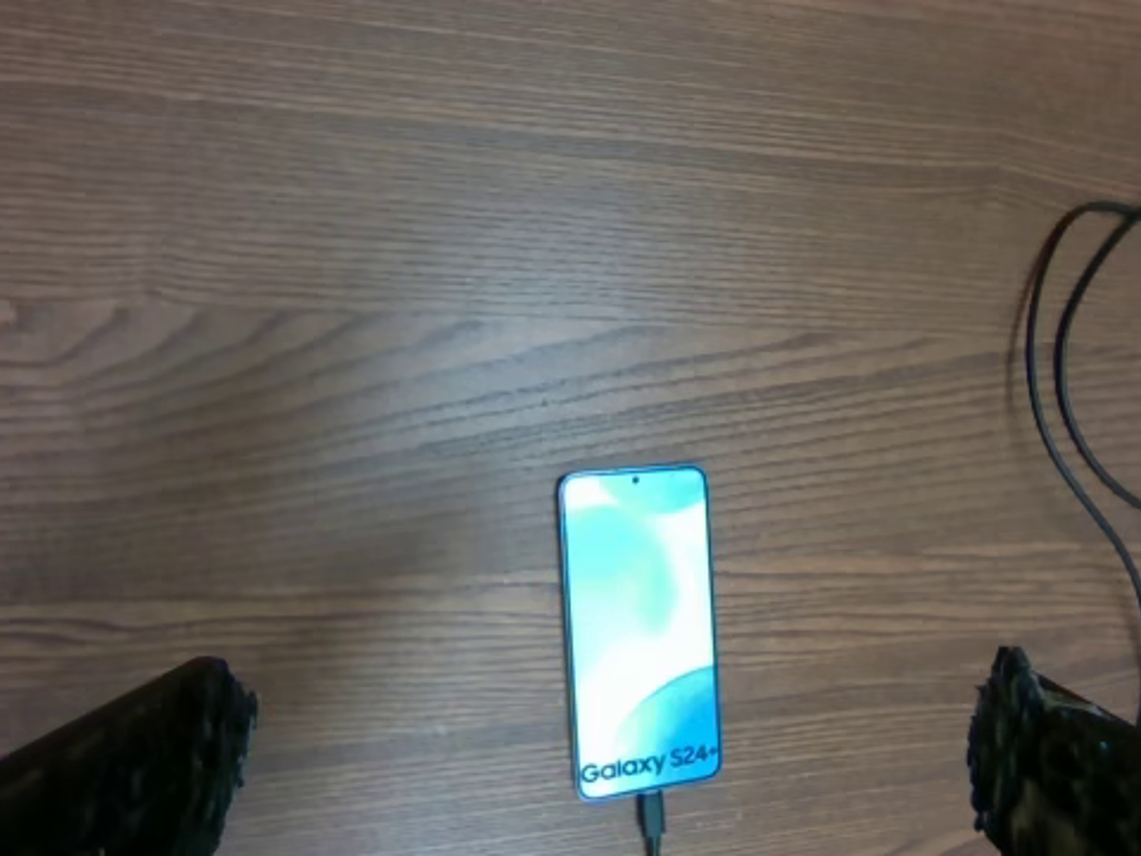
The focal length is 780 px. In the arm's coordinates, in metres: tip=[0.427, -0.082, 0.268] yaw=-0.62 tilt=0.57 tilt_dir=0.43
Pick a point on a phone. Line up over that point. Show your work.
Phone: at (635, 555)
Spot straight below the gripper: (434, 520)
Gap right in the picture ≈ 0.095 m
Gap up in the picture ≈ -0.017 m
Picture right, in the arm's axes = (cos(yaw), sin(yaw)) = (cos(-0.62), sin(-0.62)) = (0.814, -0.581)
Picture up, in the arm's axes = (-sin(yaw), cos(yaw)) = (0.581, 0.814)
Move = gap right × picture right + gap up × picture up = 0.095 × (0.814, -0.581) + (-0.017) × (0.581, 0.814) = (0.067, -0.069) m
Goal = tip + move = (0.427, -0.082) + (0.067, -0.069) = (0.494, -0.151) m
Length of the move = √(0.067² + (-0.069)²) = 0.096 m
Lined up before moving (within 0.02 m)? 0.096 ≥ 0.02, so no
